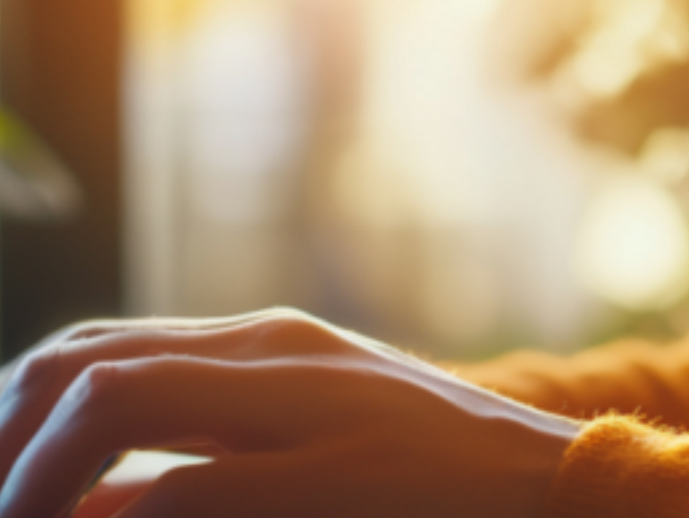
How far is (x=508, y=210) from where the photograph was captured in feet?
7.63

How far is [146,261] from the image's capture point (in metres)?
1.58

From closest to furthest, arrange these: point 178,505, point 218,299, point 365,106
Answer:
1. point 178,505
2. point 218,299
3. point 365,106

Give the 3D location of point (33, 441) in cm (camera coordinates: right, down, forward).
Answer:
(-11, 6, 48)

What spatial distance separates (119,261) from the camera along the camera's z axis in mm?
1529

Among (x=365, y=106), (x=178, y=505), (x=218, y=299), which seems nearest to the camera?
(x=178, y=505)

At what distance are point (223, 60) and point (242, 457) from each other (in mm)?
1733

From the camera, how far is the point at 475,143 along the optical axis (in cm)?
233

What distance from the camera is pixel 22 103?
151cm

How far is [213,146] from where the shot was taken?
2043 mm

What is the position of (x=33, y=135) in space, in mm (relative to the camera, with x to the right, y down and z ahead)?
(-336, -133, 1508)

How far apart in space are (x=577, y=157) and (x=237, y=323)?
3.92 ft

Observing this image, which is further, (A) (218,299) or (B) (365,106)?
(B) (365,106)

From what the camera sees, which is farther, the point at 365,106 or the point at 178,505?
the point at 365,106

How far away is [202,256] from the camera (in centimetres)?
186

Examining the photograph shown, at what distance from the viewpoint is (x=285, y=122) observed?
2439mm

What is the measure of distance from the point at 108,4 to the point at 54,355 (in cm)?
104

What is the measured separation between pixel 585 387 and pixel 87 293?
896 millimetres

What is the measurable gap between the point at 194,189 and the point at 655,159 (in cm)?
64

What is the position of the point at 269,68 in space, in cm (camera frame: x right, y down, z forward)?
(-13, -32, 236)

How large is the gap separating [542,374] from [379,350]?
0.21 meters

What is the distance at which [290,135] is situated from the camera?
248 cm
